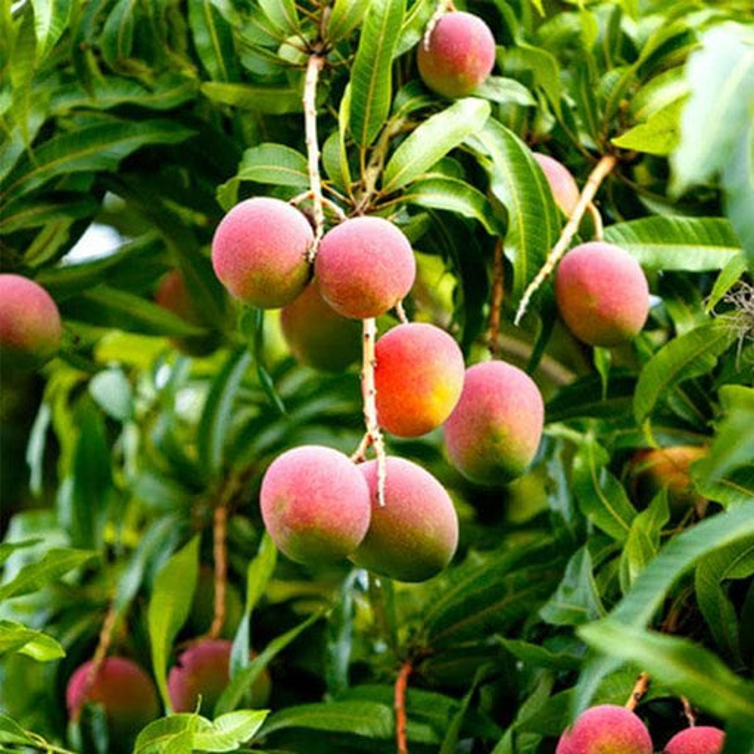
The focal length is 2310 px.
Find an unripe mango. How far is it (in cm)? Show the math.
Pixel: (408, 523)
Opposite edges: (402, 458), (411, 580)
Size in pixels = sqrt((411 - 402)^2 + (580 - 458)^2) = 122 px
Physical size ≈ 9.2 cm
Depth = focal length * physical size / size in pixels = 2310 * 9.2 / 122 = 174.2 cm
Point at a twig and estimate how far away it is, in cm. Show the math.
Pixel: (314, 148)
Opposite edges: (311, 55), (312, 261)
Size in pixels = sqrt((312 - 311)^2 + (261 - 55)^2) = 206 px
Physical size ≈ 16.4 cm
Depth = focal length * physical size / size in pixels = 2310 * 16.4 / 206 = 183.9 cm
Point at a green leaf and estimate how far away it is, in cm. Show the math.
Pixel: (519, 201)
Opposite edges: (497, 121), (536, 273)
Size in pixels = sqrt((536 - 497)^2 + (273 - 121)^2) = 157 px
Physical size ≈ 12.9 cm
Depth = focal length * physical size / size in pixels = 2310 * 12.9 / 157 = 189.8 cm
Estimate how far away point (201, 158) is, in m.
2.144
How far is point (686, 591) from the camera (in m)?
1.860
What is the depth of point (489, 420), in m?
1.807
